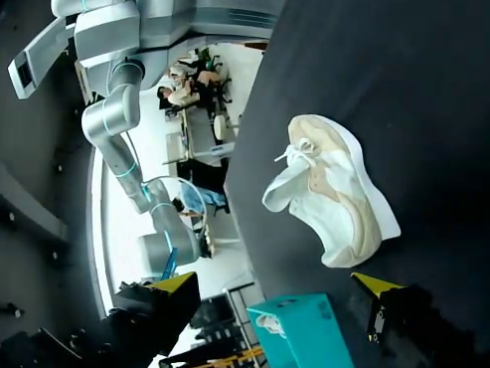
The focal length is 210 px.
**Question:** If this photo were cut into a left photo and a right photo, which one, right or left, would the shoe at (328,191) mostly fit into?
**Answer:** right

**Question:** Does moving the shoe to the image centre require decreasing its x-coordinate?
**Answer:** yes

